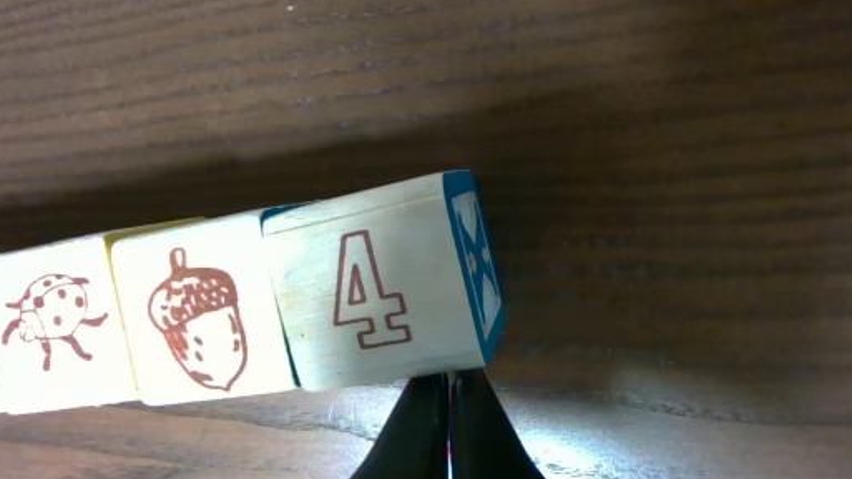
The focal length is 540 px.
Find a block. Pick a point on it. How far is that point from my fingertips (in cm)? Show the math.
Where the fingertips would meet: at (437, 403), depth ≈ 9.5 cm
Block: at (379, 251), depth ≈ 8.1 cm
Forward = object depth - fingertip depth = 8.1 - 9.5 = -1.4 cm
Right of the fingertips ≈ -0.9 cm
Down from the fingertips ≈ -2.8 cm
Total distance = √(forward² + right² + down²) = √((-1.4)² + (-0.9)² + (-2.8)²) = 3.3 cm
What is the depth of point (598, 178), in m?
0.102
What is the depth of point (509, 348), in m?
0.109
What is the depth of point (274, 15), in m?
0.114
